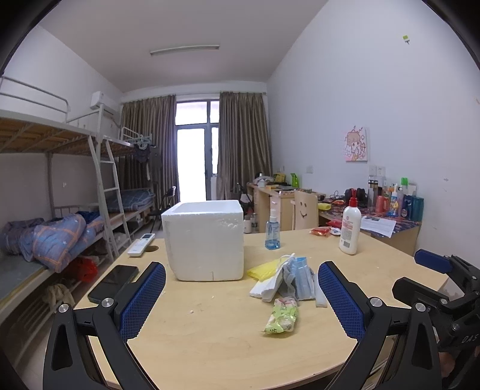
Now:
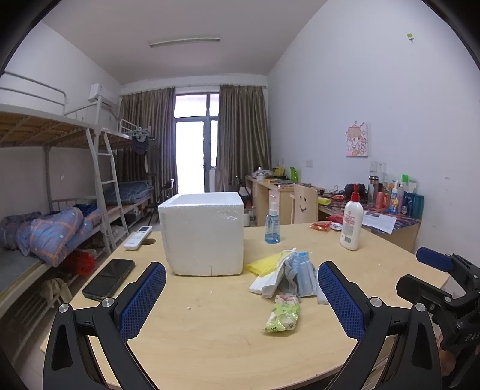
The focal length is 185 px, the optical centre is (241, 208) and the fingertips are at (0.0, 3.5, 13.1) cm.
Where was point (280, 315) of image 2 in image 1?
[279, 317]
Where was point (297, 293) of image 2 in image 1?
[295, 296]
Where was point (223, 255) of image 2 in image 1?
[224, 261]
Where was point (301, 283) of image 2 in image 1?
[299, 287]
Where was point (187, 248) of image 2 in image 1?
[189, 255]
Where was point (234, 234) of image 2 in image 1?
[234, 241]
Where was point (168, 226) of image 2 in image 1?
[170, 234]
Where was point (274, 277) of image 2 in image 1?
[273, 281]
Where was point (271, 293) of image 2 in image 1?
[271, 297]
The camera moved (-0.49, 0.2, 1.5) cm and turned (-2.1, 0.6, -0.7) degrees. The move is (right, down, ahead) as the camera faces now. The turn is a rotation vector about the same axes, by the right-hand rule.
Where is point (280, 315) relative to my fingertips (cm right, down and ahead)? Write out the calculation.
Same point in image 1: (279, 317)
Lens distortion: too large to triangulate
Estimated depth: about 23.2 cm
Right of the camera: about 5.7 cm
Down from the camera: about 15.5 cm
From the fingertips = (right, down, depth) - fingertips = (5.7, 15.5, 23.2) - (0.0, 3.5, 13.1) = (5.7, 12.0, 10.1) cm
Would closing now pinch that exact spot? no
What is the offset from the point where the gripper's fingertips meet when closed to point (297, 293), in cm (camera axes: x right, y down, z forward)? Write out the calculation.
Same point in image 1: (295, 296)
Lens distortion: too large to triangulate
Estimated depth: about 30.0 cm
Right of the camera: about 10.1 cm
Down from the camera: about 15.3 cm
From the fingertips = (right, down, depth) - fingertips = (10.1, 15.3, 30.0) - (0.0, 3.5, 13.1) = (10.1, 11.8, 16.9) cm
Would closing now pinch that exact spot? no
